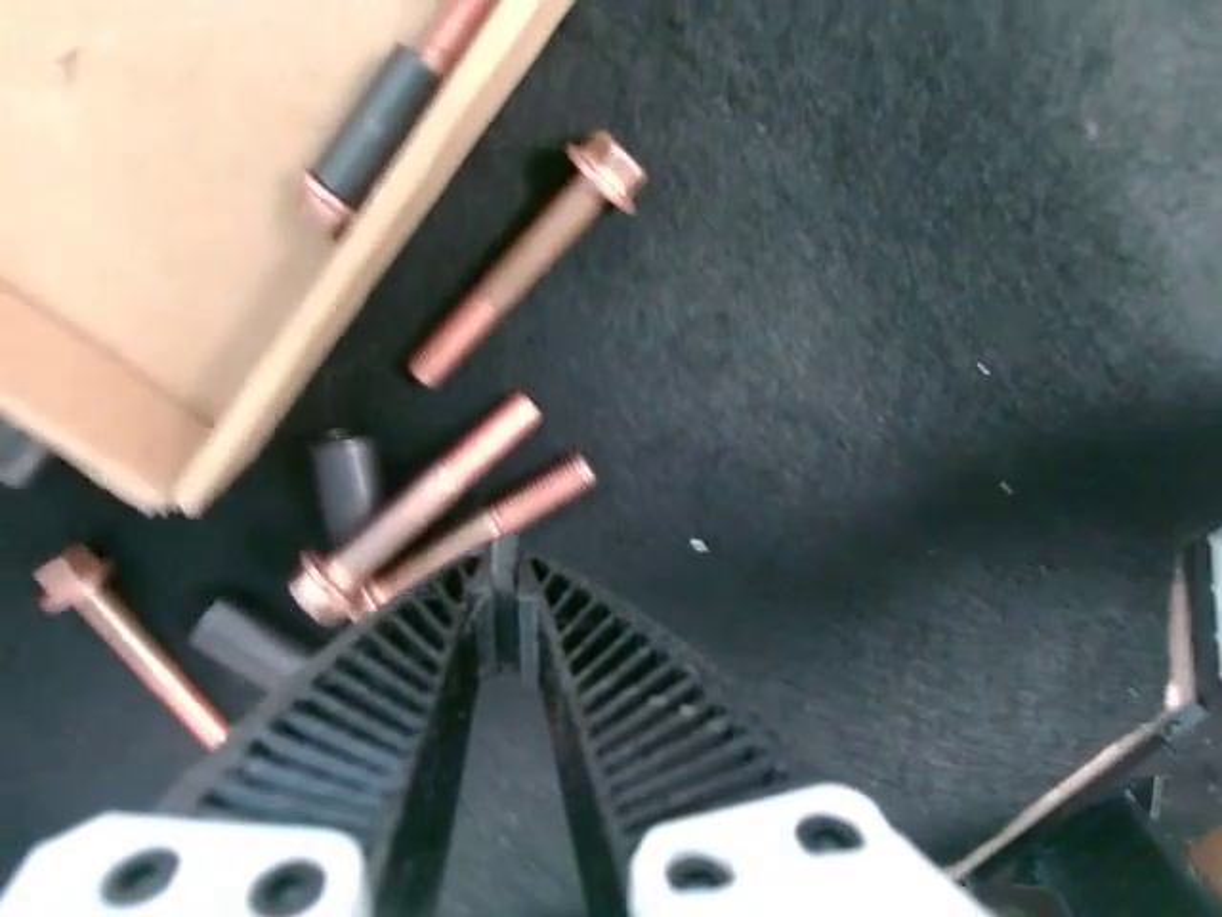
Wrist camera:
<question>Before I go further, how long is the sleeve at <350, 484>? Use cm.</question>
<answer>2.6</answer>
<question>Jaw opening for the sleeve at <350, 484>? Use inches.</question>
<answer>0.6</answer>
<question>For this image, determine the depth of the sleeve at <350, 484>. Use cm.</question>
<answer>21.8</answer>
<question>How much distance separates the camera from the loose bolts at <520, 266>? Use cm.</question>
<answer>20.2</answer>
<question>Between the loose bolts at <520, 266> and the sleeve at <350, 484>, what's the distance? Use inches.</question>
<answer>2.8</answer>
